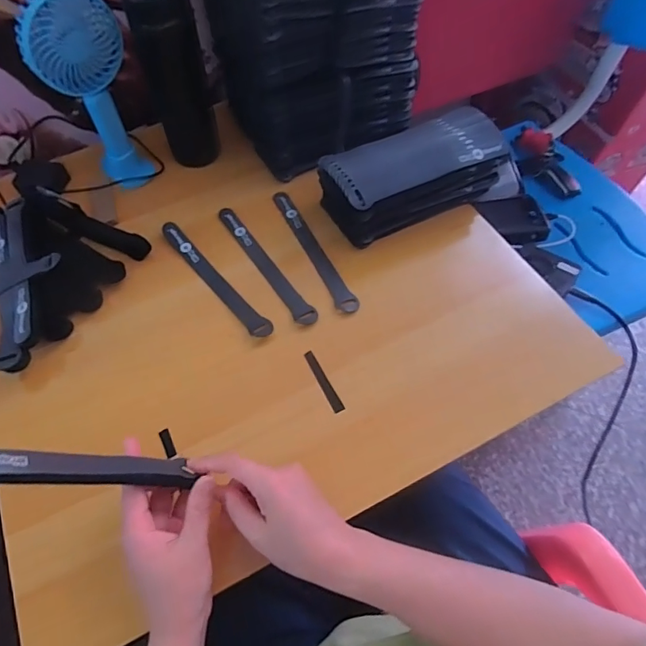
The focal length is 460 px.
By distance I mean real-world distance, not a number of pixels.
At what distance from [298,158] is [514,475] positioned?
72.6 centimetres

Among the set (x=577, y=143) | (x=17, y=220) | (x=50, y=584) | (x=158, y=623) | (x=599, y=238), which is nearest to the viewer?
(x=158, y=623)

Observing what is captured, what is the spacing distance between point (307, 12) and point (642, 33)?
2.033 feet

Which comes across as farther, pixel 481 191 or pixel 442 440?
pixel 481 191

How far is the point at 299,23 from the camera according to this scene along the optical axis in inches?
19.35

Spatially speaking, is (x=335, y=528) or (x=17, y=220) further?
(x=17, y=220)

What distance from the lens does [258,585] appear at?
1.439 ft

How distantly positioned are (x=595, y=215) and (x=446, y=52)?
96.4 cm

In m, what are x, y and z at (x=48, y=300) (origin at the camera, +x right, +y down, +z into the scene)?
(-0.298, -0.024, 0.477)

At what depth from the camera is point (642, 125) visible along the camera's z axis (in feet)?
3.353

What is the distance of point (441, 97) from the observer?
1485mm

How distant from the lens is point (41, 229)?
51.6cm

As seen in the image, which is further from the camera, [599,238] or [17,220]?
[599,238]

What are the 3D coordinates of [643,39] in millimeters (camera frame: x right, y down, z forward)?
(515, -459, 786)

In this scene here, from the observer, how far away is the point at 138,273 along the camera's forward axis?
52.2 cm

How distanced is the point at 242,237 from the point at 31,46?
291 millimetres

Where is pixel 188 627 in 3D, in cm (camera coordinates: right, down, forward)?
(-9.7, 21.8, 32.4)

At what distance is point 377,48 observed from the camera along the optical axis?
56.0 cm

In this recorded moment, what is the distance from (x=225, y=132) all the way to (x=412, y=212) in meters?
0.318

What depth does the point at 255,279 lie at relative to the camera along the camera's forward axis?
52.0cm

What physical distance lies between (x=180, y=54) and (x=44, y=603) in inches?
22.70

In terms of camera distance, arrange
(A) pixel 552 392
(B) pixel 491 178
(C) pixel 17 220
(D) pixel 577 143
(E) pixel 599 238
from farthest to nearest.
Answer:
(D) pixel 577 143
(E) pixel 599 238
(B) pixel 491 178
(C) pixel 17 220
(A) pixel 552 392

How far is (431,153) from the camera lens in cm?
52.1
